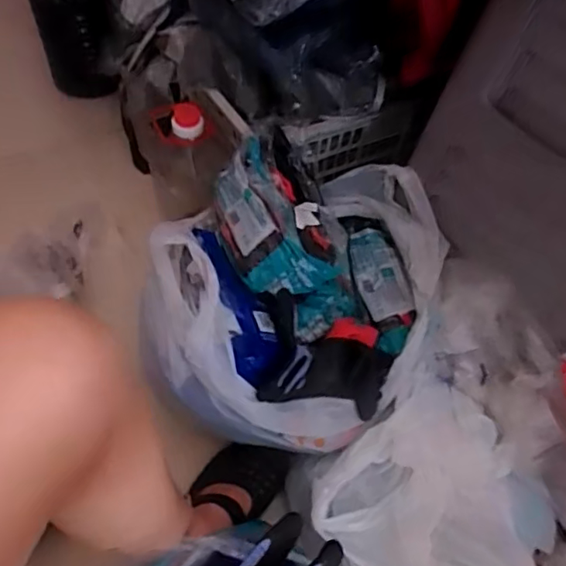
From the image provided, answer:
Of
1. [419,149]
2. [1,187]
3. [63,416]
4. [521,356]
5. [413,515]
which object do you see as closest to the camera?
[63,416]

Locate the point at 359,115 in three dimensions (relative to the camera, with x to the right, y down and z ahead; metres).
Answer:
(0.116, -0.252, 0.850)

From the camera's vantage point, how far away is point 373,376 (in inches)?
27.62

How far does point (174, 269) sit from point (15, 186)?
0.775m

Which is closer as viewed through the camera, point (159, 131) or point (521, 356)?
point (521, 356)

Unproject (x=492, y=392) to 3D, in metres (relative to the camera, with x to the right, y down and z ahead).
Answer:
(0.269, 0.140, 0.717)

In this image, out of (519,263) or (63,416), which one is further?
(519,263)

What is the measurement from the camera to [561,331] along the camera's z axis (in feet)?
2.247

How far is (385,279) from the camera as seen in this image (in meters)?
0.809

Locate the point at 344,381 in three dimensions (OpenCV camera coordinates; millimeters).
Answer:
(76, 122, 700)

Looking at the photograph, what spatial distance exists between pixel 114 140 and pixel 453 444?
3.000 feet

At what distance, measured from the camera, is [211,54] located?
34.18 inches

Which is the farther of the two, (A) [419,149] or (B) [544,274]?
(A) [419,149]

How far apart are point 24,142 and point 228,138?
1.956 ft

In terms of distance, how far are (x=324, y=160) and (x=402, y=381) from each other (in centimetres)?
39.0

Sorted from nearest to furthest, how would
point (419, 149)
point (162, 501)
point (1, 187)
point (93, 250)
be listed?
point (162, 501), point (419, 149), point (93, 250), point (1, 187)

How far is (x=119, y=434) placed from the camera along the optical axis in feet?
1.488

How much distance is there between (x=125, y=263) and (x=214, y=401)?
0.528 metres

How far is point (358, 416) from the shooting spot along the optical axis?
697 millimetres

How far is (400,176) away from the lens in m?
0.811

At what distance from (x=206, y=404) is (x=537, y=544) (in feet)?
1.372

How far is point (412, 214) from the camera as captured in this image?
32.05 inches

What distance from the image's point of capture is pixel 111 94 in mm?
1328
